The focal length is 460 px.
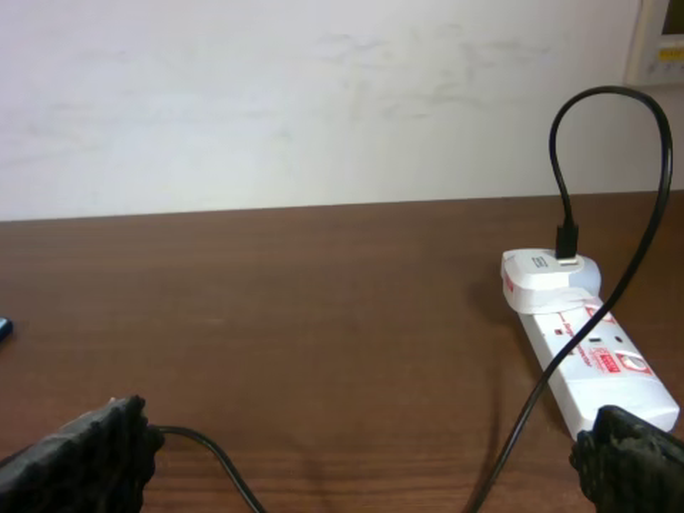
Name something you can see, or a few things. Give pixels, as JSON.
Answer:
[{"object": "cable", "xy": [543, 382]}]

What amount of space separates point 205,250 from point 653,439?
51.5cm

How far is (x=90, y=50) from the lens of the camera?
55.4 cm

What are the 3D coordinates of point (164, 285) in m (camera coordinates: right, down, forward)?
(-0.179, 0.030, 0.481)

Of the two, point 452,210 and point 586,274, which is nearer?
point 586,274

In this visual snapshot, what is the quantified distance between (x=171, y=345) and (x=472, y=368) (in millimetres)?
245

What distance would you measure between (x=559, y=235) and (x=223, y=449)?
28.6cm

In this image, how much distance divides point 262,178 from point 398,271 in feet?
0.82

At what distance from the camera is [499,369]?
0.34 meters

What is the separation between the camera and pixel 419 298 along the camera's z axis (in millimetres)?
426

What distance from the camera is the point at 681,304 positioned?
386mm

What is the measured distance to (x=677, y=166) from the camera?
1.924 ft

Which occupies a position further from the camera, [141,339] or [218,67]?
[218,67]

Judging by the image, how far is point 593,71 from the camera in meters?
0.54

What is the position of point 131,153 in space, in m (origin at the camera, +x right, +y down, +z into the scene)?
(-0.269, -0.133, 0.611)

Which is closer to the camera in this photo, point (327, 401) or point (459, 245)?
point (327, 401)

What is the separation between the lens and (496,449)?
0.28 meters

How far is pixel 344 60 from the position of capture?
548mm
